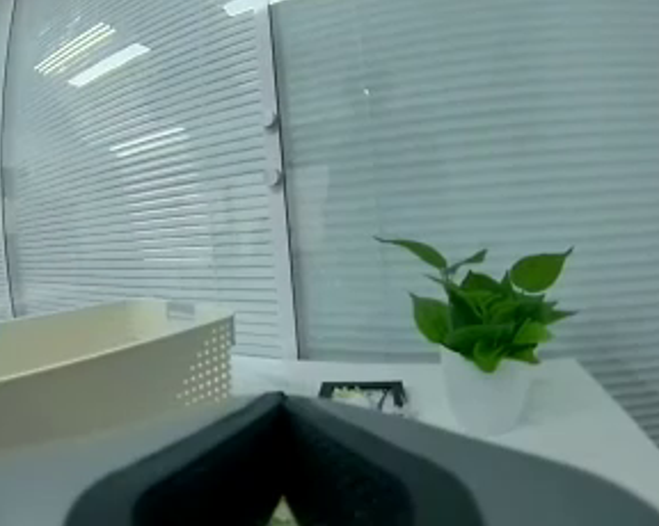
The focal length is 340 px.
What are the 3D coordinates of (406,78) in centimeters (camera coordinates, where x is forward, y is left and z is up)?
(51.5, -13.0, 29.8)

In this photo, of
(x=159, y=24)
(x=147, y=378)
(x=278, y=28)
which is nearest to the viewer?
(x=147, y=378)

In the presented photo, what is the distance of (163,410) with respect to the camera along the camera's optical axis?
30.5 cm

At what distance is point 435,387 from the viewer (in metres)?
0.464

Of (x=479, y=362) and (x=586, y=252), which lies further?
(x=586, y=252)

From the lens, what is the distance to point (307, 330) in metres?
0.624

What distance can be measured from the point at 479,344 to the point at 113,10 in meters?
1.086

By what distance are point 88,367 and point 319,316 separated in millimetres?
413

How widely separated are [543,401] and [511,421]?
0.273 ft

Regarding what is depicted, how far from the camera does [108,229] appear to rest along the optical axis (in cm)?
74.8

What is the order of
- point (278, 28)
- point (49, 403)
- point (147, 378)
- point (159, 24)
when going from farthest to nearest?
point (159, 24) > point (278, 28) > point (147, 378) > point (49, 403)

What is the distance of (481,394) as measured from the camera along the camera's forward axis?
33.4cm

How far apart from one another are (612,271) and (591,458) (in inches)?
12.59

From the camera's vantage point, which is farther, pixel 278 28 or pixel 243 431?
pixel 278 28

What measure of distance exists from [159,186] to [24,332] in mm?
422

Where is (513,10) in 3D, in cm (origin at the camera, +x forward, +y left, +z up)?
(44.5, -30.8, 39.9)

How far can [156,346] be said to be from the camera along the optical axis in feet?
0.968

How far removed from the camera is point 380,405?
1.366 ft

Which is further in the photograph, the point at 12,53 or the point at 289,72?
the point at 12,53

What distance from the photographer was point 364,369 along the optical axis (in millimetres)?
548

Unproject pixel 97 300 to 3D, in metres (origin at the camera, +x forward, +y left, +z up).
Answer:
(0.794, 0.603, -0.110)

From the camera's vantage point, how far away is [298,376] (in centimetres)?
54.4

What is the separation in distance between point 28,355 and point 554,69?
86.6 centimetres
